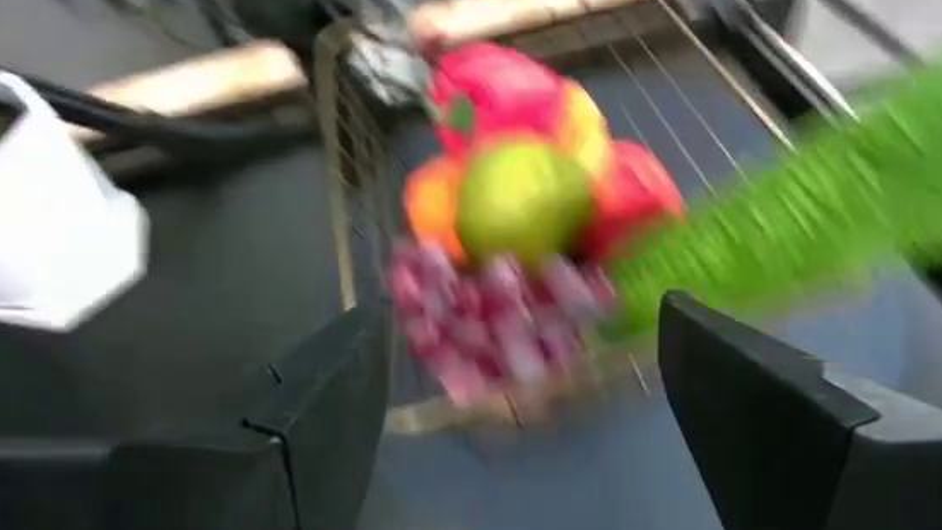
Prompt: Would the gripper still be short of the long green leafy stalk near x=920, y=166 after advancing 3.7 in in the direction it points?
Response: no

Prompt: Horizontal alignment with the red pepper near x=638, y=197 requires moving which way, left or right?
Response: right

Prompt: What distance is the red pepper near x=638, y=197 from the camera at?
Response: ~9.7 in

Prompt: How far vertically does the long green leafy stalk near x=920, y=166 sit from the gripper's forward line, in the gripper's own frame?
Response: up: 0.7 in

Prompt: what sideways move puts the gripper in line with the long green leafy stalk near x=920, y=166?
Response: right: 4.4 in

